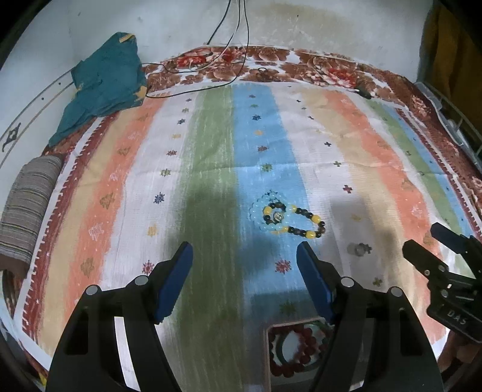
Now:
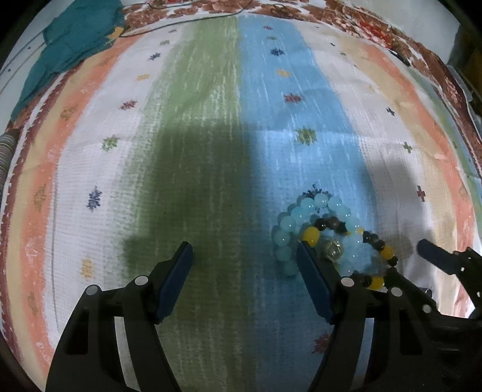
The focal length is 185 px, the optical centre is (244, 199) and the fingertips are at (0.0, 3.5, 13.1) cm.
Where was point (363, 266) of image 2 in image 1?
[299, 225]
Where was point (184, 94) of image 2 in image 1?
[204, 148]
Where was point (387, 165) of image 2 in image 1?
[318, 175]
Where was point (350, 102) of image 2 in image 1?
[298, 145]
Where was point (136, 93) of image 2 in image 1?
[175, 146]
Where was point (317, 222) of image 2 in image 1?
[270, 204]
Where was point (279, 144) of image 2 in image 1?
[252, 172]
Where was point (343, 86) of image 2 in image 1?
[295, 134]
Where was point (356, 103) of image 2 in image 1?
[301, 144]
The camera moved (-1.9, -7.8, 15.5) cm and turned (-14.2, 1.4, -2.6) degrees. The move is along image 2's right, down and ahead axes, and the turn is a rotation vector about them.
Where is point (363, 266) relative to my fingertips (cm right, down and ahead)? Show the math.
Same point in image 1: (299, 225)
Lens distortion: too large to triangulate
Estimated depth ≈ 11.9 cm
Right of the camera ≈ 9.5 cm
Down from the camera ≈ 5.4 cm
Offset = (right, down, depth) - fingertips = (9.5, 5.4, 11.9) - (0.0, 3.5, 13.1) = (9.5, 1.9, -1.2) cm
Would the fingertips close on that exact spot? no
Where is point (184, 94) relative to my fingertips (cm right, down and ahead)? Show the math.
Same point in image 1: (204, 148)
Lens distortion: too large to triangulate
Estimated depth ≈ 16.8 cm
Right of the camera ≈ -6.4 cm
Down from the camera ≈ -11.2 cm
Offset = (right, down, depth) - fingertips = (-6.4, -11.2, 16.8) - (0.0, 3.5, 13.1) = (-6.4, -14.7, 3.7) cm
Would the fingertips close on that exact spot? no
